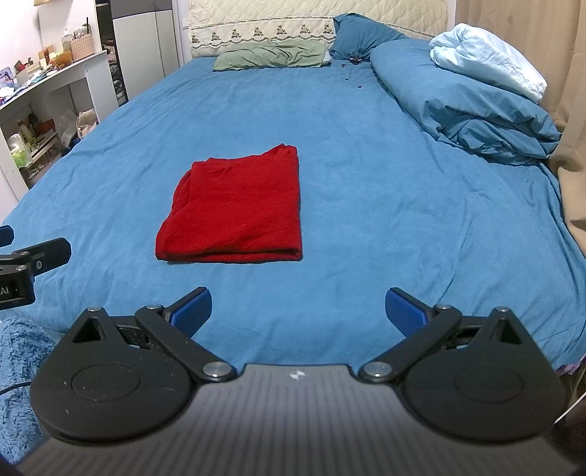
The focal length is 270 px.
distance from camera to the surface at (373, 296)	36.9 cm
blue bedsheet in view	yes
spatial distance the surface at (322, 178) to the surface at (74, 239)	59.0 cm
